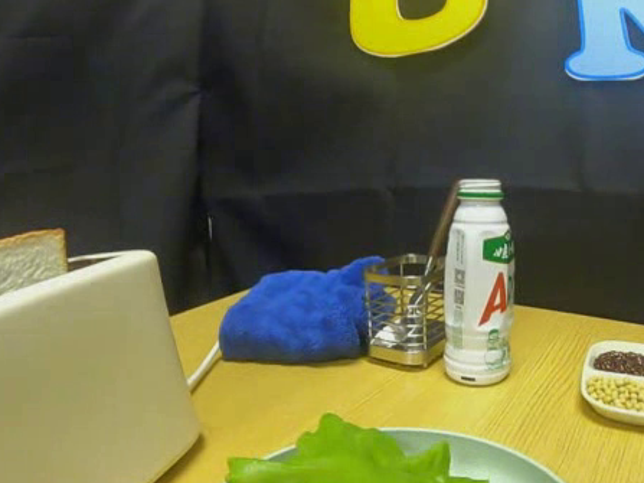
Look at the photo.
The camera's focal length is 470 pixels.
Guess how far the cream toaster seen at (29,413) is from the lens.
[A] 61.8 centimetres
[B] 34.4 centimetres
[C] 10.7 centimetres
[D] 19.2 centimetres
D
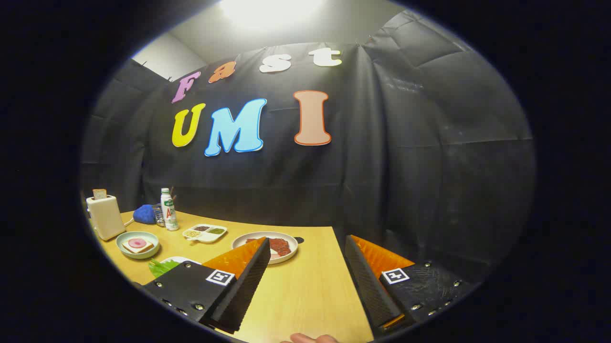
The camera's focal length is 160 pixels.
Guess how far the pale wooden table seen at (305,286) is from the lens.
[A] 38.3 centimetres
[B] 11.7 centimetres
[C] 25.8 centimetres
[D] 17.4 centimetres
C
